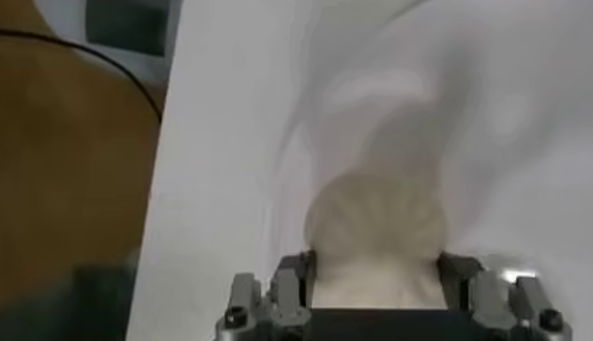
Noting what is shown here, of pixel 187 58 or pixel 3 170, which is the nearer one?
pixel 187 58

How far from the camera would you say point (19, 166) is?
1304mm

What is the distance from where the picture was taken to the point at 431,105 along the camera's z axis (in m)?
0.26

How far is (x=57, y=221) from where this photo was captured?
1287mm

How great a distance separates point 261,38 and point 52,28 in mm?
814

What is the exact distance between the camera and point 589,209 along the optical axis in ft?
0.83

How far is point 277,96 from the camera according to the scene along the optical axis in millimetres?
303

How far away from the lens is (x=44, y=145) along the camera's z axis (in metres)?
1.28

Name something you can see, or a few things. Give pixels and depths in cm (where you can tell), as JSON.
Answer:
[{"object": "plate", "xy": [582, 142], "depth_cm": 25.0}, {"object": "baozi", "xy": [376, 231]}]

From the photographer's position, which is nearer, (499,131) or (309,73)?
(499,131)

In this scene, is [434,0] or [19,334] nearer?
[434,0]

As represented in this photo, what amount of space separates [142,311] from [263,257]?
0.310 ft

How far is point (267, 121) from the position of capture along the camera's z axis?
0.31 m

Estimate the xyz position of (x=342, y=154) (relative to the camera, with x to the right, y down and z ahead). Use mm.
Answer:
(28, -9, 275)

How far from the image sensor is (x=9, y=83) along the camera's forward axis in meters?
1.29

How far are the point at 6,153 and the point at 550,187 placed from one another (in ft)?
4.52

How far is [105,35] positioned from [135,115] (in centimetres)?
29.3

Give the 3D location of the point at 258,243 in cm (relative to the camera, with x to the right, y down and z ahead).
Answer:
(-2.3, 4.6, 31.4)
